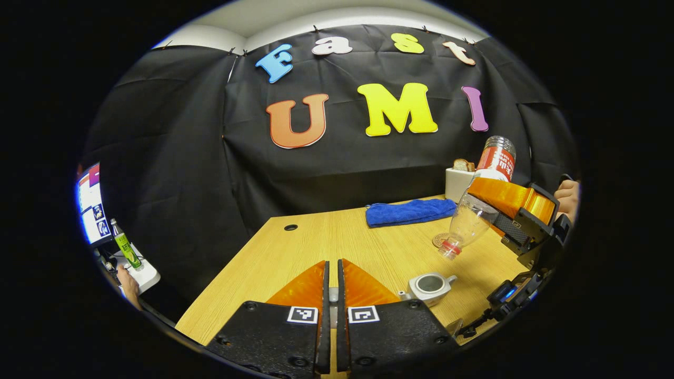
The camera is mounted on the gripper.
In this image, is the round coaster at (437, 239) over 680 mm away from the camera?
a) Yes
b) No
b) No

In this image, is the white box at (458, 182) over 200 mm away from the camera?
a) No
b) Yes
b) Yes

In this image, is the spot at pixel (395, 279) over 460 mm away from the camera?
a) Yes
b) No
b) No

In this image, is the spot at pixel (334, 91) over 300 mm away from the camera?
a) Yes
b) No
a) Yes

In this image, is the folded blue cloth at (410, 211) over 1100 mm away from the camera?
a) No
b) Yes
a) No

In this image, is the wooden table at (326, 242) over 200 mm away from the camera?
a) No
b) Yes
b) Yes

